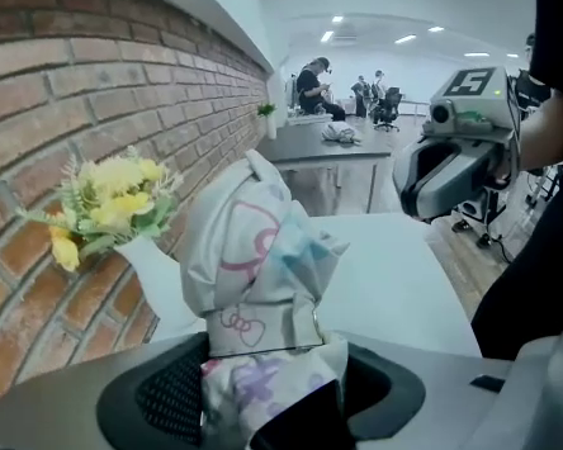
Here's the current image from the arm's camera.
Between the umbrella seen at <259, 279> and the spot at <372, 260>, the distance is 37 centimeters.
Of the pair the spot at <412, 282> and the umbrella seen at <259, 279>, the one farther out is the spot at <412, 282>.
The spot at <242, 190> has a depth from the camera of 10 centimeters.
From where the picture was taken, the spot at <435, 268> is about 35 centimeters away.
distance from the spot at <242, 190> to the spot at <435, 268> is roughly 44 centimeters
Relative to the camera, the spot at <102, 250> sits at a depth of 19 centimeters.
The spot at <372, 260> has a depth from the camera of 39 centimeters.
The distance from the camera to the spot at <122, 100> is 26 centimeters.
